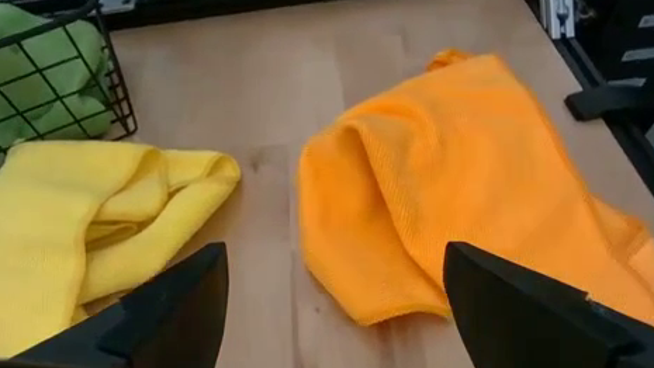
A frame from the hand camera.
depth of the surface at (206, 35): 47.4 centimeters.
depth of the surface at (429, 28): 44.7 centimeters.
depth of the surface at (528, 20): 44.2 centimeters.
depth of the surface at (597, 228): 26.9 centimeters.
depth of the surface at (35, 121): 32.7 centimeters.
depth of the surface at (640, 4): 51.8 centimeters.
